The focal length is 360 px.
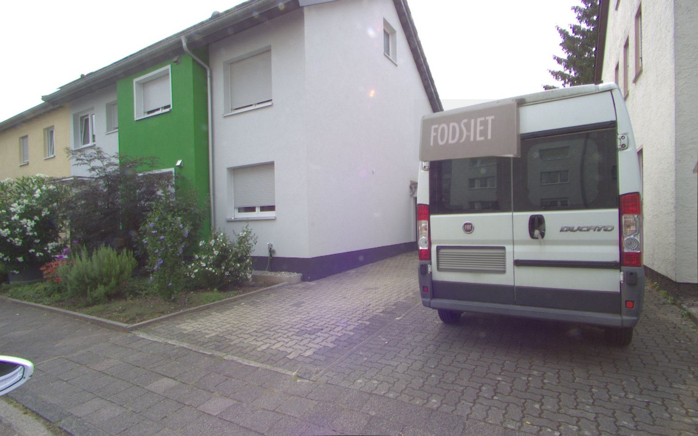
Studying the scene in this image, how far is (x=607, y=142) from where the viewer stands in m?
3.10

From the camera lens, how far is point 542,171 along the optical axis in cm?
332

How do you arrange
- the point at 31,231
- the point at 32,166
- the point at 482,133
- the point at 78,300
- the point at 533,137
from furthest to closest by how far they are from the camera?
the point at 32,166 → the point at 31,231 → the point at 78,300 → the point at 482,133 → the point at 533,137

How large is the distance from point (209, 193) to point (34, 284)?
4.07m

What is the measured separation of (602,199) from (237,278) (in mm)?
6431

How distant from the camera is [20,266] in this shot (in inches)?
317

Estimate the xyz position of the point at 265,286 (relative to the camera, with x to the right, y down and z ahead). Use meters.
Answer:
(-1.75, 1.25, 7.42)

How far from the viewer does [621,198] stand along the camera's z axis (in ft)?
9.87

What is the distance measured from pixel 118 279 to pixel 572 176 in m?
7.50

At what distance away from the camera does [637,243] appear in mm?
3027

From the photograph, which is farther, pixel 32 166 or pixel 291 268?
pixel 32 166

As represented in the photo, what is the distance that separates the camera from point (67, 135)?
13.9m

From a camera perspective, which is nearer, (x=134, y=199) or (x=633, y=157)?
(x=633, y=157)

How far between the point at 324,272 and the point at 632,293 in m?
6.33

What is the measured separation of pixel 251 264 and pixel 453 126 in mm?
5231

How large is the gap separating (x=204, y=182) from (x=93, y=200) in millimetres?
2471

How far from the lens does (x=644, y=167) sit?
2953 mm

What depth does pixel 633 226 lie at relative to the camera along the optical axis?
3040 millimetres

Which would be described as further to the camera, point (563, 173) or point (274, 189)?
point (274, 189)

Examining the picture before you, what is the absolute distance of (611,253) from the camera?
3126 mm

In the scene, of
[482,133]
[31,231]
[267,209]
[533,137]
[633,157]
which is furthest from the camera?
[267,209]

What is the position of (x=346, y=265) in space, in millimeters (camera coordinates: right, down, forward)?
(-86, 1043, 9387)

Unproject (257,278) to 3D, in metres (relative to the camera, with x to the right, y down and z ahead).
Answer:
(-2.11, 1.19, 8.20)
